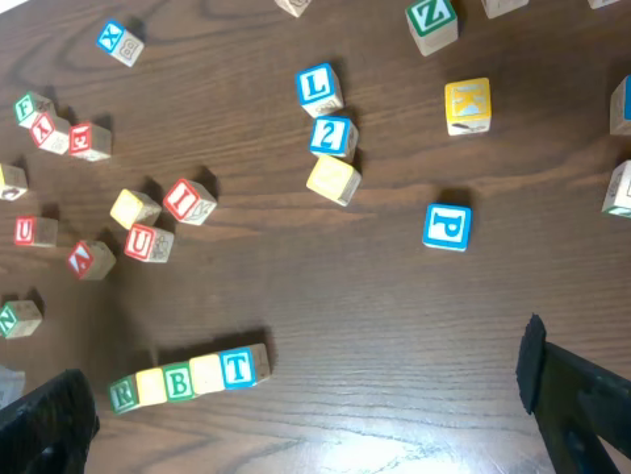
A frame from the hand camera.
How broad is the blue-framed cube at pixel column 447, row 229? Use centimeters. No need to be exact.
3
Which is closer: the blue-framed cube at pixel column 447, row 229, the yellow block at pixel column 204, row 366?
blue-framed cube
